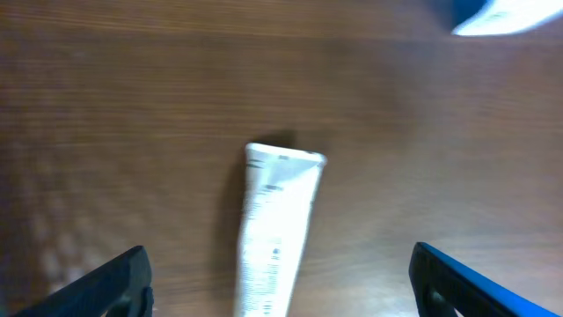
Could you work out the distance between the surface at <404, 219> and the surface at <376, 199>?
1.8 in
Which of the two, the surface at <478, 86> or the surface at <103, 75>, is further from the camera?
The surface at <478, 86>
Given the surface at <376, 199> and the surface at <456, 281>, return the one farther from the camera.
The surface at <376, 199>
